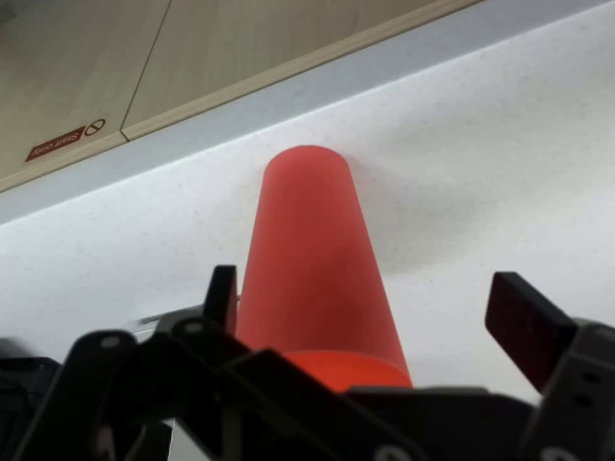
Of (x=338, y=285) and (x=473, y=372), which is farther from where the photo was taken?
(x=473, y=372)

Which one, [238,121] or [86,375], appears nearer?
[86,375]

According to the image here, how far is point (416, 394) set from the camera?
0.319ft

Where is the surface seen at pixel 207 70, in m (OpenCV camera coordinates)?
(-0.087, -0.139, 0.405)

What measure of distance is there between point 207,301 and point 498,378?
0.525 meters

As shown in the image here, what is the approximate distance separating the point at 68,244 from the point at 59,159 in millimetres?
94

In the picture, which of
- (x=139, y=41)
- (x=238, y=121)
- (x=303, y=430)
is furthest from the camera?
(x=139, y=41)

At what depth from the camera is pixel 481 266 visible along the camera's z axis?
397mm

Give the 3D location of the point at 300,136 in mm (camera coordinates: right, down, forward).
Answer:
(-4, -59, 293)

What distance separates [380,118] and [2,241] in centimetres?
30.3

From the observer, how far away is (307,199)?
0.782 feet

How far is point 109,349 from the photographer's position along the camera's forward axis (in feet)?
0.332

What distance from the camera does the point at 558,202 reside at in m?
0.343

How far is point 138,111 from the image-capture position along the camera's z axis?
0.405m

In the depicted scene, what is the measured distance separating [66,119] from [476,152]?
0.386 m

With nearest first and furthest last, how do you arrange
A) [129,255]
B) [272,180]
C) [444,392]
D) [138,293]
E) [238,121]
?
[444,392] → [272,180] → [238,121] → [129,255] → [138,293]

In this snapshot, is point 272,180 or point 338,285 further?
point 272,180

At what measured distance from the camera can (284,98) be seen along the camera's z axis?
300mm

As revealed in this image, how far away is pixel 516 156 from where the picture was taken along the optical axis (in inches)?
12.24

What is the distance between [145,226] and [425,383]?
0.391 meters

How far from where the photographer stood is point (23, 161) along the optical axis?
1.419ft

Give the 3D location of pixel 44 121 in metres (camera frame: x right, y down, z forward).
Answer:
(-0.277, -0.115, 0.480)

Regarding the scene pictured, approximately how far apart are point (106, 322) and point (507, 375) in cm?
44.7
